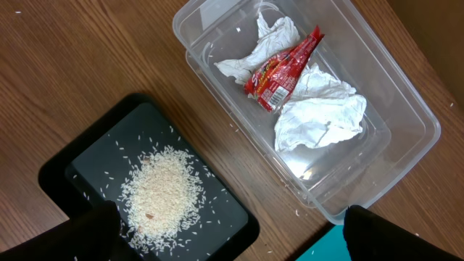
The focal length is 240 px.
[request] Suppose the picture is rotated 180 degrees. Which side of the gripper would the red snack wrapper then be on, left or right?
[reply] left
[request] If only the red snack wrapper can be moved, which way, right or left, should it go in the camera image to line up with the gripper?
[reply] left
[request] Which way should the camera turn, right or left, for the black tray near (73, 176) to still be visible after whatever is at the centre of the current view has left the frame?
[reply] left
